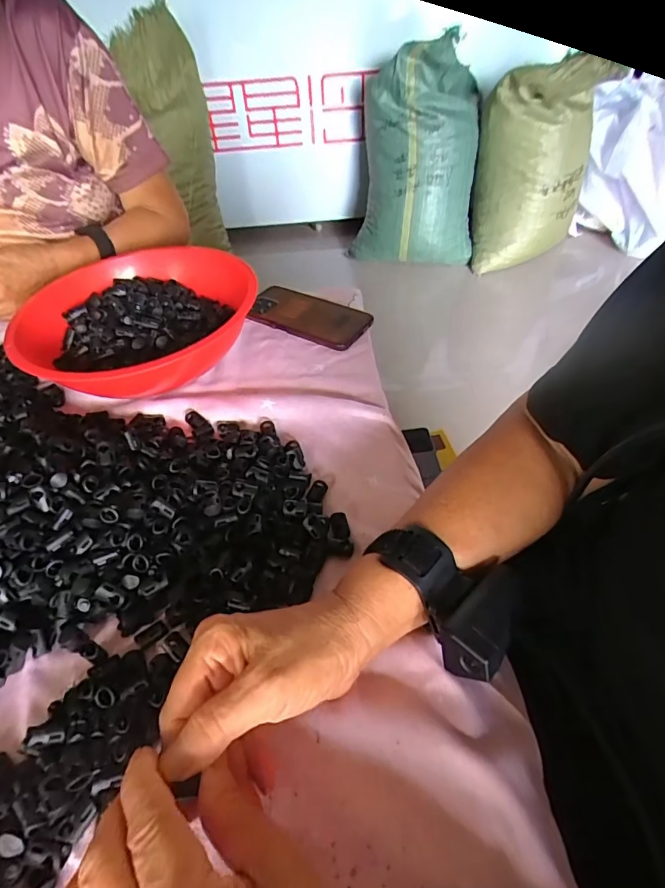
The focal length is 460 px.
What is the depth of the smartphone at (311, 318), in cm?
57.1
